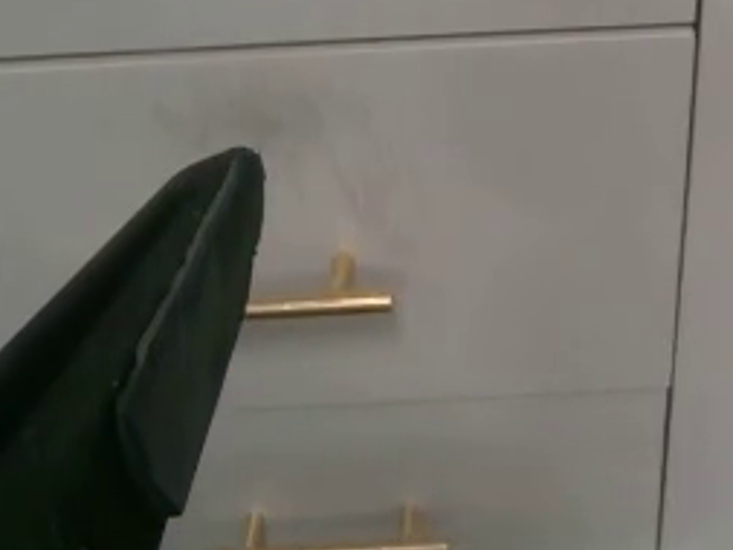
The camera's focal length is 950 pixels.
how far between the surface at (690, 473) and the surface at (317, 4)
I need it in cm. No need to be exact. Just the number.
=> 40
How far away from the viewer does the surface at (531, 201) sit? I need it in cm. No need to be exact. Just the number.
=> 43
What's the camera depth reading for the surface at (311, 96)? I need it in cm. No need to be exact. Just the number.
=> 40
camera to the surface at (317, 4) distance pls
I need it in cm. No need to be exact. Just the number.
=> 36
How much depth separates the surface at (653, 44) from the surface at (690, 473)? I need it in cm. No need to be exact. Just the number.
=> 24
Distance of the surface at (270, 134) relative to the surface at (531, 201)? I need it in cm. No need to be exact. Just the number.
=> 12
Which one is deeper in the image, the surface at (270, 134) or the surface at (688, 366)?
=> surface at (688, 366)
how far the surface at (653, 44) from the surface at (311, 96)
I need it in cm. No need to be exact. Just the number.
=> 14
